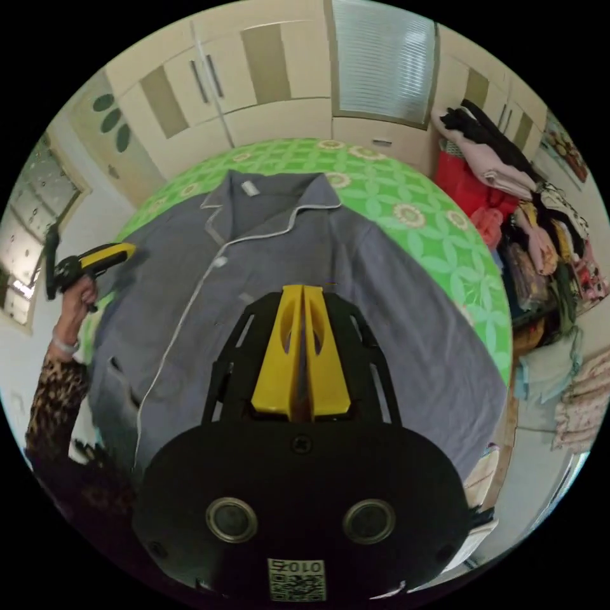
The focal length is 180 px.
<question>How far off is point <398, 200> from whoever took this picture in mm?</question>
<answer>317 mm</answer>
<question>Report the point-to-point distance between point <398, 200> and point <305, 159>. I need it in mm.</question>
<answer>289 mm</answer>
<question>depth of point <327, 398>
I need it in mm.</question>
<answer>63 mm</answer>
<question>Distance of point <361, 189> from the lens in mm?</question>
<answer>332 mm</answer>
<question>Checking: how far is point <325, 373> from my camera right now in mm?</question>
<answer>71 mm</answer>
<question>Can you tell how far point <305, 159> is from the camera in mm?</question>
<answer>399 mm</answer>
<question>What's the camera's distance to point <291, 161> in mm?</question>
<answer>399 mm</answer>
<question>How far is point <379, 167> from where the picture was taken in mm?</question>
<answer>370 mm</answer>
